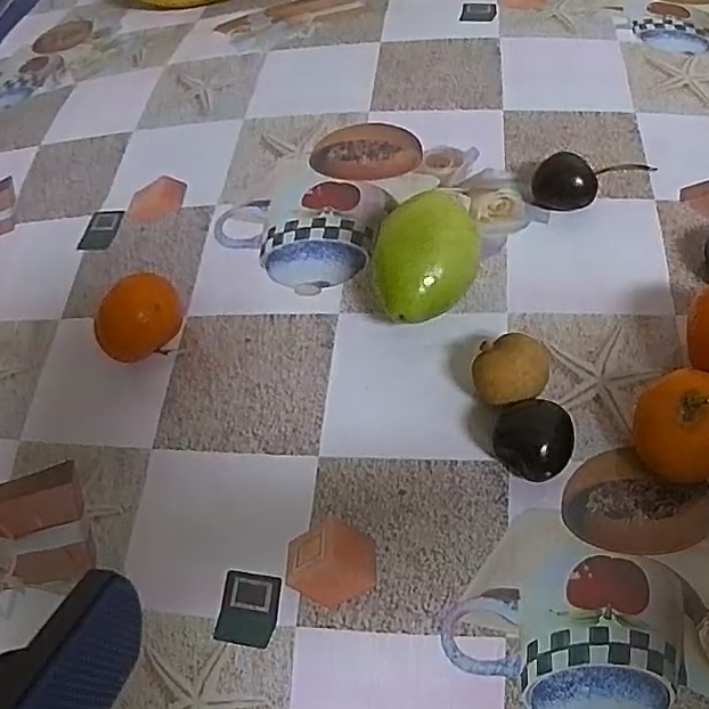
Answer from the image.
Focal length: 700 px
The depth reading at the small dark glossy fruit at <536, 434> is 221 mm.
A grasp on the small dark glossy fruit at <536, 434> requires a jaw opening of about 27 mm.
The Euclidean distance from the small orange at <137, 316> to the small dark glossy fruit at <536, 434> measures 152 mm.
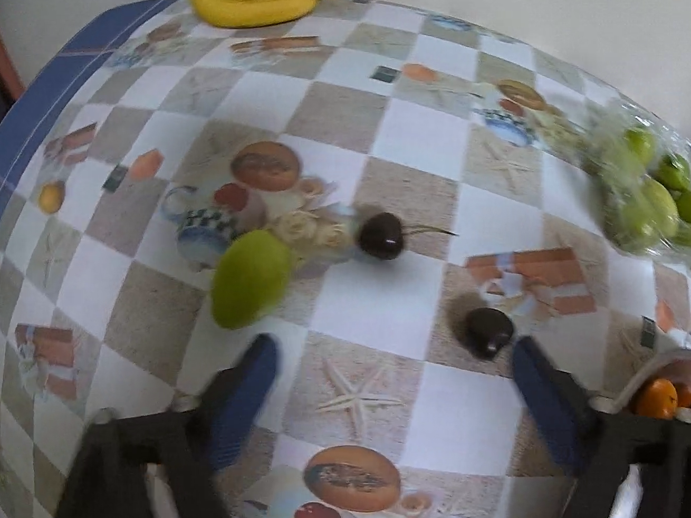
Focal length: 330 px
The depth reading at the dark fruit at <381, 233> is 177 mm.
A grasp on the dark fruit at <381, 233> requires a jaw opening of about 26 mm.
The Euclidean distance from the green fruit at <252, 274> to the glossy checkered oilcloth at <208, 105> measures 174 mm.
